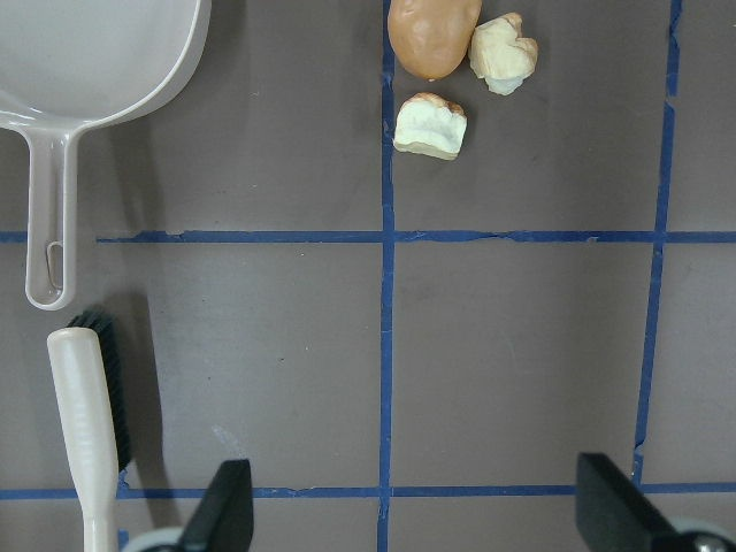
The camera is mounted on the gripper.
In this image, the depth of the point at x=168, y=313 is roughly 469 millimetres.
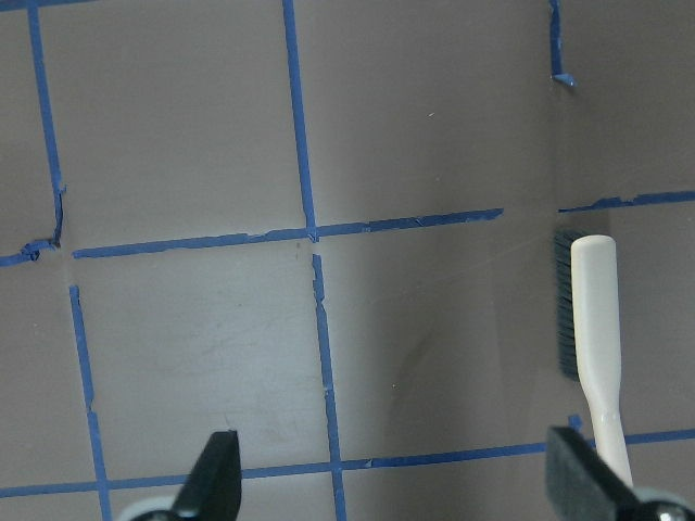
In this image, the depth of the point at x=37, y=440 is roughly 512 millimetres.
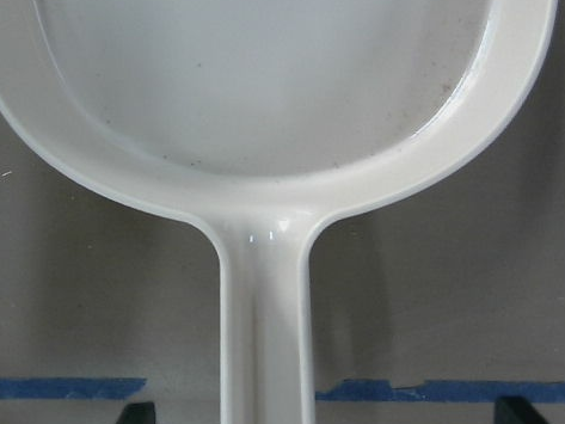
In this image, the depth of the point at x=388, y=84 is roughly 243 millimetres.
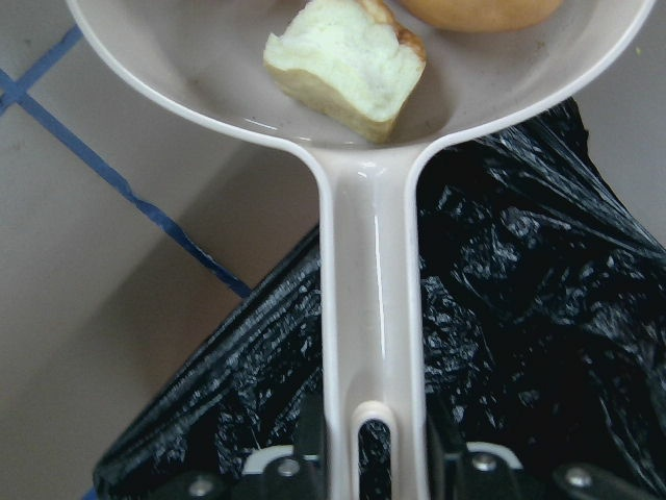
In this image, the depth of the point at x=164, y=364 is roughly 370 millimetres.
